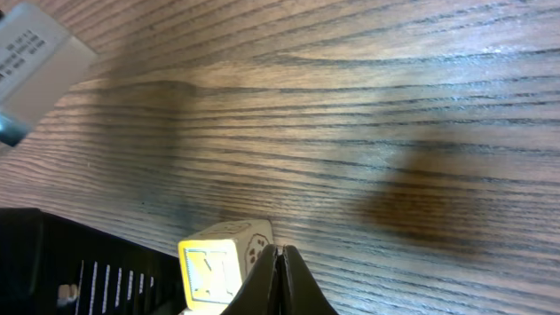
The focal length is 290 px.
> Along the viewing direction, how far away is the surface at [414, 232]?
Estimated at 109 millimeters.
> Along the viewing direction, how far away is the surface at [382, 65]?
Estimated at 110 millimeters.
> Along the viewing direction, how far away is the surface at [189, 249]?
Estimated at 117 millimeters.
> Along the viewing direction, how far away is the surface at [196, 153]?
Estimated at 151 millimeters.
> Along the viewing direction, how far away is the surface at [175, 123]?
Estimated at 156 millimeters.
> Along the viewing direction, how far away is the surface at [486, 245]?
Estimated at 99 millimeters.
